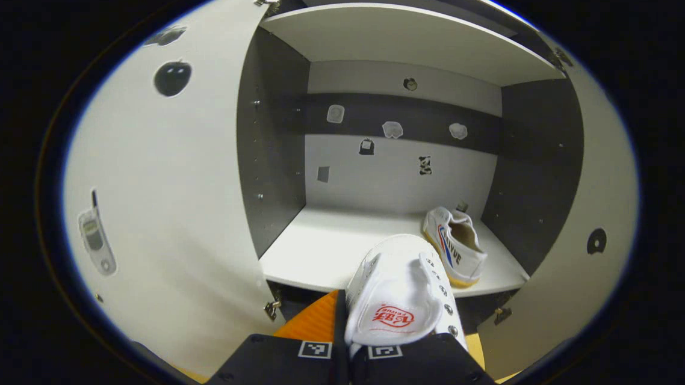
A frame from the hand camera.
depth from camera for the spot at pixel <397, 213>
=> 474 millimetres.
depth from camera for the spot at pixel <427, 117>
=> 364 millimetres.
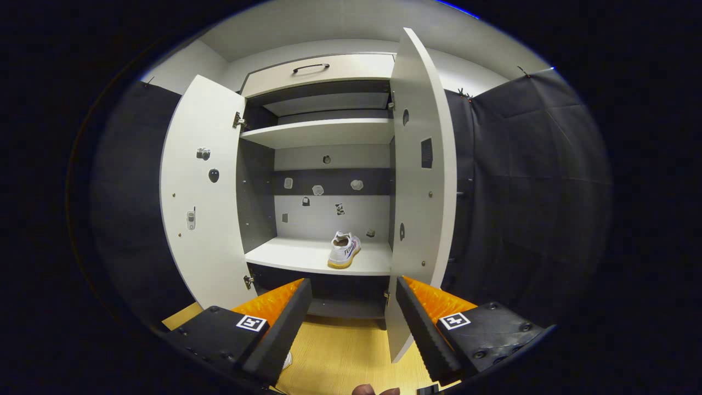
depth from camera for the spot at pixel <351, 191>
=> 710 millimetres.
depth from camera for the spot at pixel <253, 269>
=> 503 millimetres.
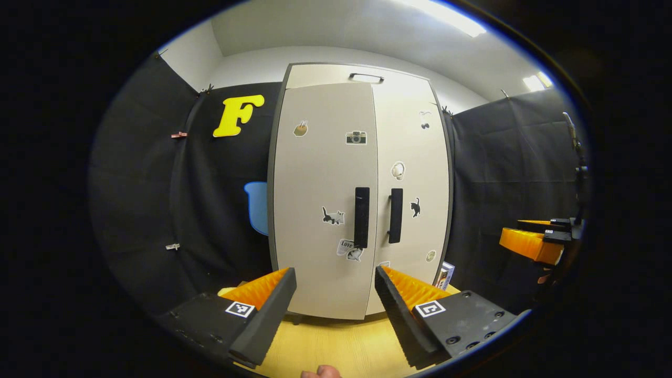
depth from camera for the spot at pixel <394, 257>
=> 418 millimetres.
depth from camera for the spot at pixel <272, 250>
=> 399 millimetres.
